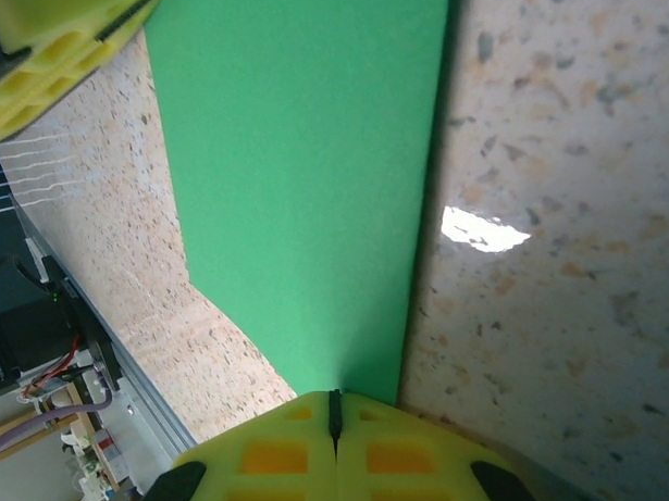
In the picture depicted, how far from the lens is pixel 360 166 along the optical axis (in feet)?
0.23

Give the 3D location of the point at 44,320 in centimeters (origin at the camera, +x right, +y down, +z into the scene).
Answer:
(-28.0, 6.7, 40.3)

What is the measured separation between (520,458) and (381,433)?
0.074ft

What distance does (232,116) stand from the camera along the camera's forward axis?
0.310 feet

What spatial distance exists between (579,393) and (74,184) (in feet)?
0.91

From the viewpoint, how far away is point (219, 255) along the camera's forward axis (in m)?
0.13

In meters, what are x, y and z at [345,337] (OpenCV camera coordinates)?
(0.002, 0.018, 0.090)

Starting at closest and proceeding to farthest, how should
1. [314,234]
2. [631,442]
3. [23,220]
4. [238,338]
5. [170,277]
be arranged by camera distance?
[631,442] < [314,234] < [238,338] < [170,277] < [23,220]

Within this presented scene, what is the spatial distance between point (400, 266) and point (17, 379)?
450 mm

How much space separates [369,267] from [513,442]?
3.7 cm

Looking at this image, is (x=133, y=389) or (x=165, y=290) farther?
(x=133, y=389)

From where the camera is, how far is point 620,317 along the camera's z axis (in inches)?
1.94

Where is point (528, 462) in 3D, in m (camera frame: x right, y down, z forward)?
(0.031, 0.034, 0.067)

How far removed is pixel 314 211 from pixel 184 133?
5.5cm

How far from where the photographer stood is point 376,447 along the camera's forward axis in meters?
0.07

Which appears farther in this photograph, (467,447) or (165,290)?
(165,290)

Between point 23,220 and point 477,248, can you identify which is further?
point 23,220

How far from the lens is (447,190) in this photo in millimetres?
61

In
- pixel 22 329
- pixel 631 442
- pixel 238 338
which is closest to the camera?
pixel 631 442

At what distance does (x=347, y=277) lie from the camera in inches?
3.25

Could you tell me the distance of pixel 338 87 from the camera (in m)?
0.07

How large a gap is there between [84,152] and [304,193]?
0.570ft

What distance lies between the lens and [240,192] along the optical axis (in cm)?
10.3
